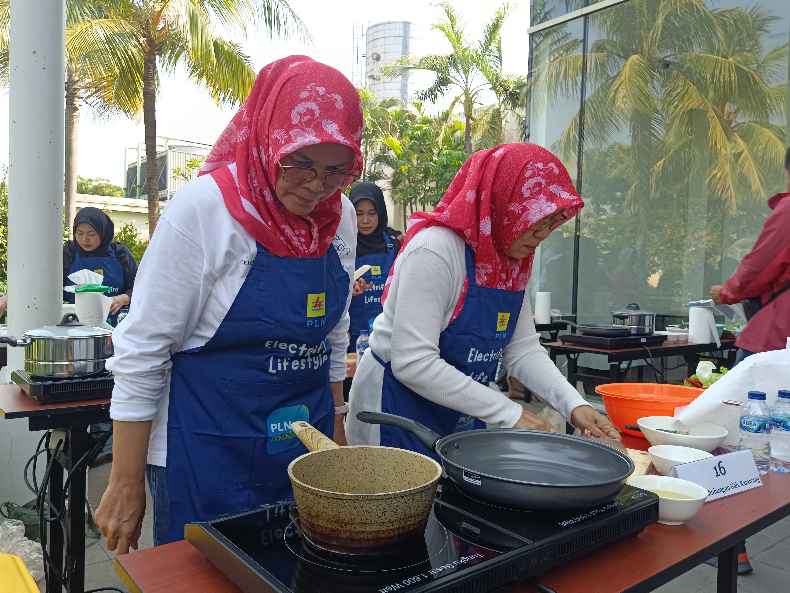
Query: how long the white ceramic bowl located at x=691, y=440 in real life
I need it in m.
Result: Around 0.17 m.
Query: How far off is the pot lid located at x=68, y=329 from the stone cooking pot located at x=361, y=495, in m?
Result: Around 1.52 m.
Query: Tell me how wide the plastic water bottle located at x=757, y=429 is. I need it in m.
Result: Around 0.06 m.
